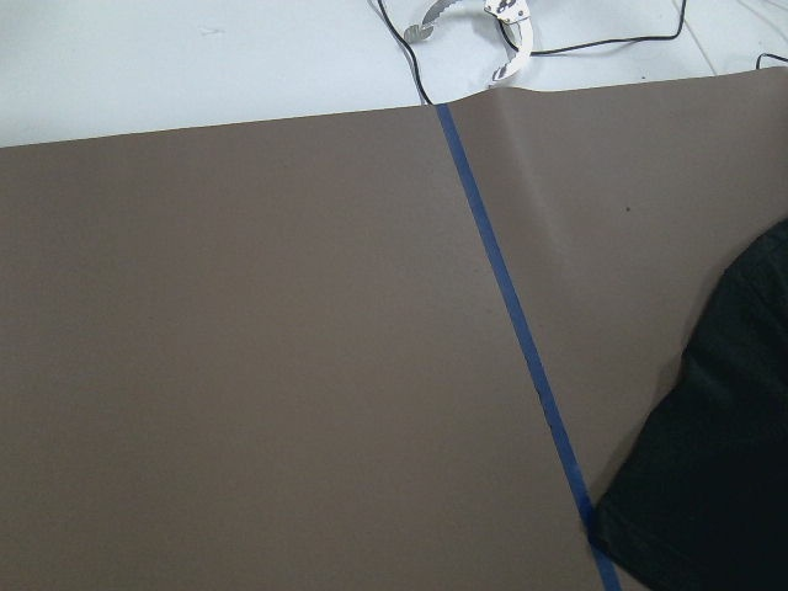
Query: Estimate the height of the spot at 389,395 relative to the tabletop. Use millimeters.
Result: 0 mm
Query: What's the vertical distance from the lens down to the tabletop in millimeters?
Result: 345 mm
